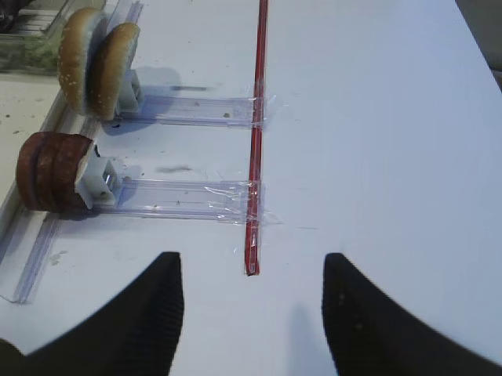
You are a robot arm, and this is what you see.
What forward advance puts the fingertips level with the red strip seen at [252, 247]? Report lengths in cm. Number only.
16.9

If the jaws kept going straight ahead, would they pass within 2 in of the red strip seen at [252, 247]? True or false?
false

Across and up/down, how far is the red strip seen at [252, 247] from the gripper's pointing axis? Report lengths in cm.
right by 0.1, down by 9.4

